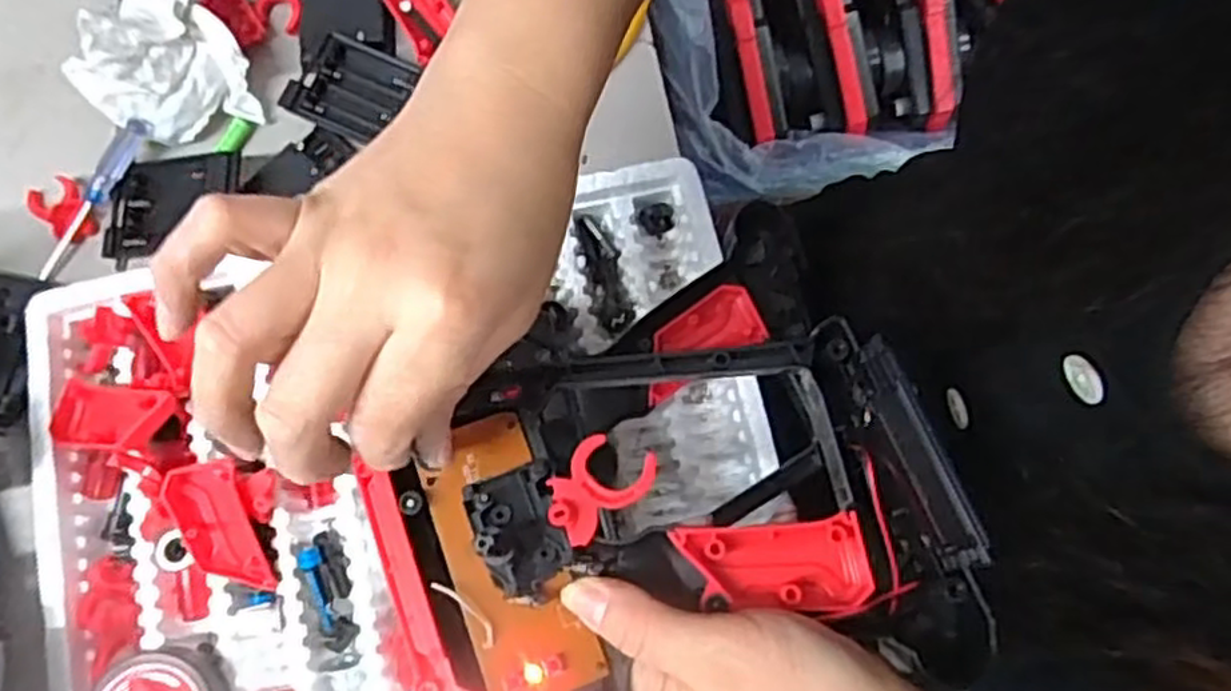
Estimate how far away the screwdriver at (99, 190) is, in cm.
47.0
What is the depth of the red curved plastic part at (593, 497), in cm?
30.2
